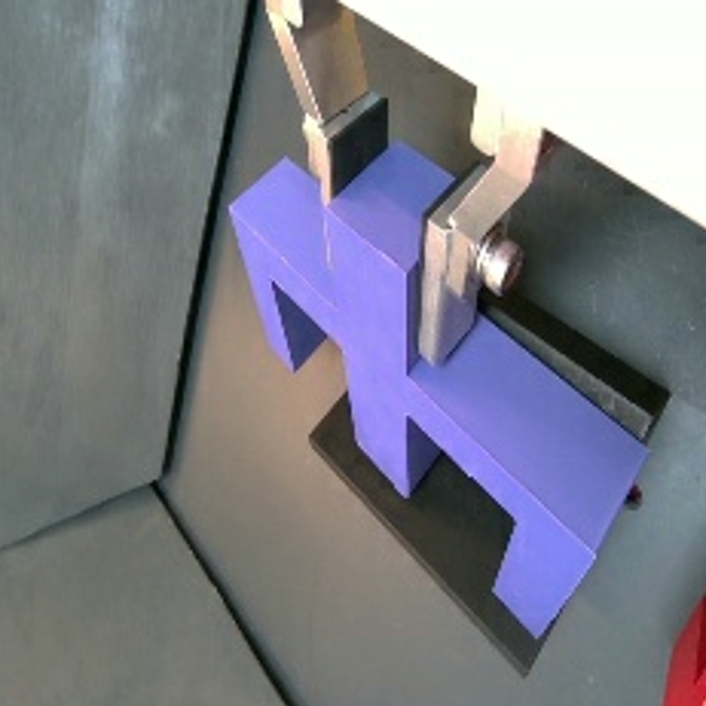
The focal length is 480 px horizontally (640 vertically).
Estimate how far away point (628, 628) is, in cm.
18.3
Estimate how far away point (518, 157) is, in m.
0.098
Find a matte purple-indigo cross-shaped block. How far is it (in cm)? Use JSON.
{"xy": [346, 270], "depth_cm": 14.1}
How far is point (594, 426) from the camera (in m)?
0.136
